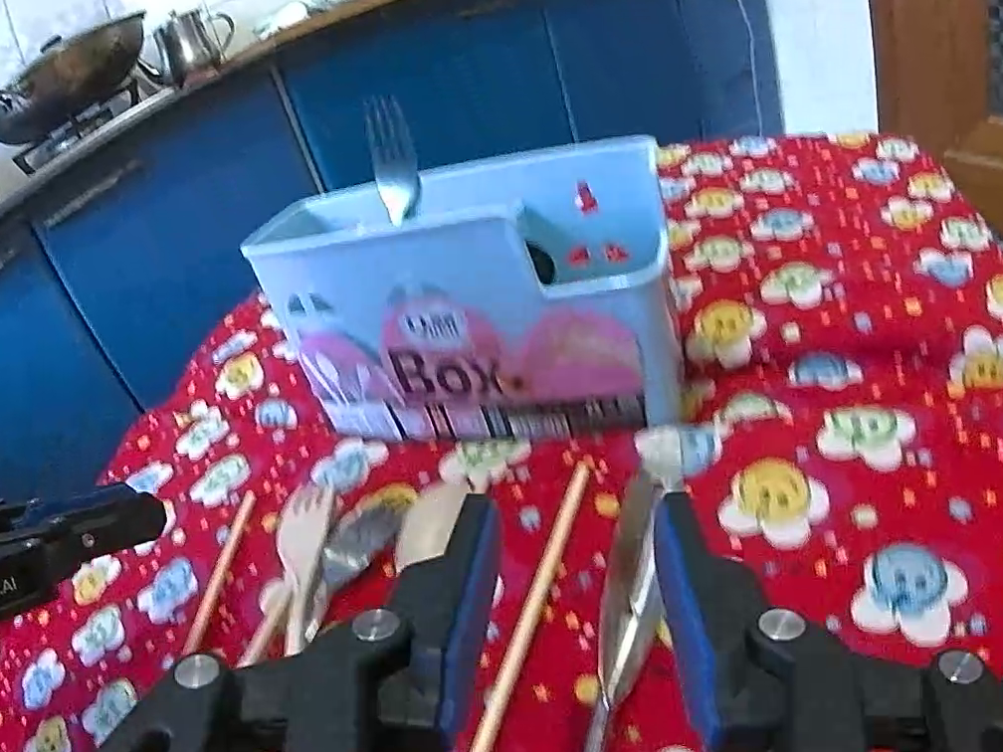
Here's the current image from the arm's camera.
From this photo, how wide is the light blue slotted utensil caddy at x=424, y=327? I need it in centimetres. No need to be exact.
13 cm wide.
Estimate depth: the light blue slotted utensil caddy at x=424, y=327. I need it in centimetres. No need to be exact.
It's about 25 cm away.
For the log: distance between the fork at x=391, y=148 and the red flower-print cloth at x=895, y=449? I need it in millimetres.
Looks like 255 mm.
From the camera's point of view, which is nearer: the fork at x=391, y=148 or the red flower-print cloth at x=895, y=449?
That would be the red flower-print cloth.
